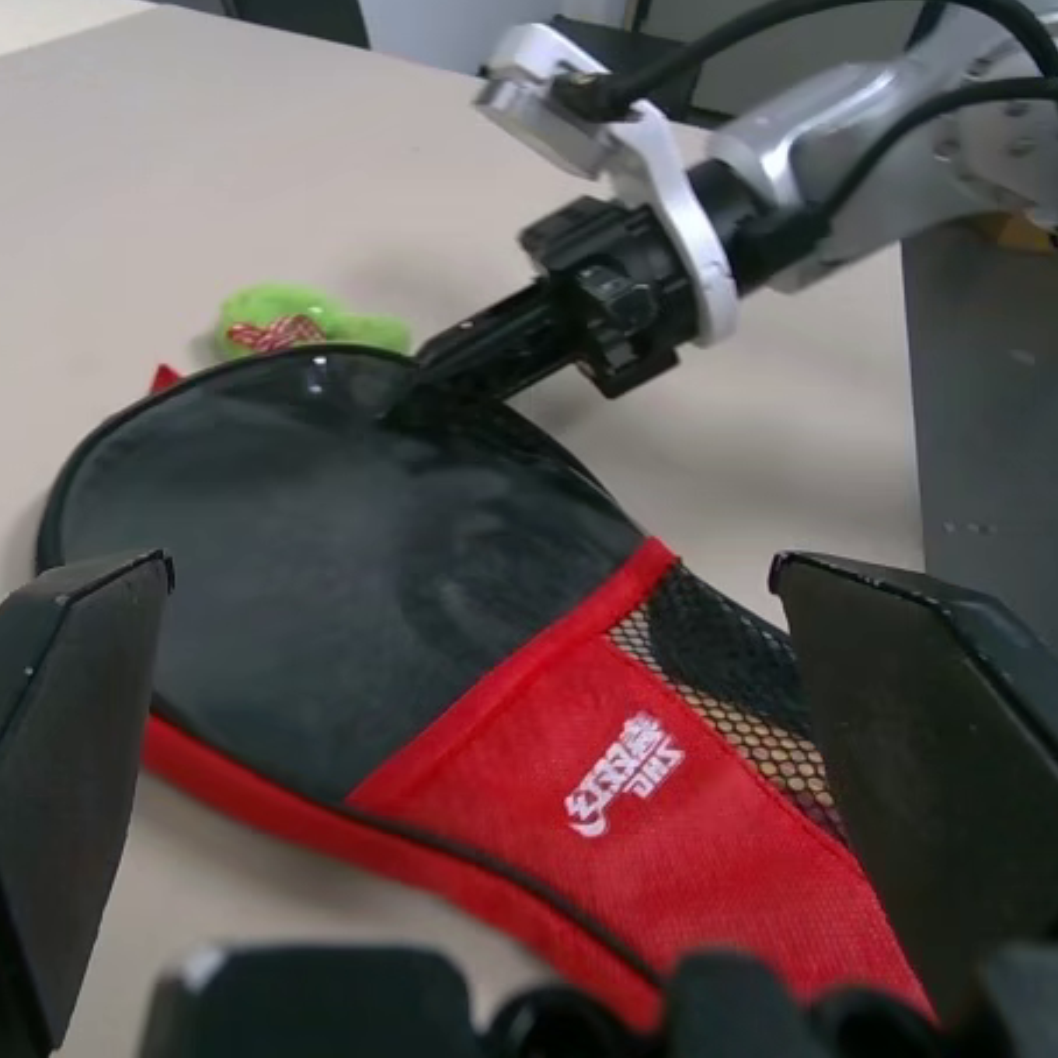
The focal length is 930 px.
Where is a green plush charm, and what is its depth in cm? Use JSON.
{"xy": [269, 318], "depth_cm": 38.4}
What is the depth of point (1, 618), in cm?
7.5
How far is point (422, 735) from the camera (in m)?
0.227
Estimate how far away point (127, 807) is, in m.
0.087
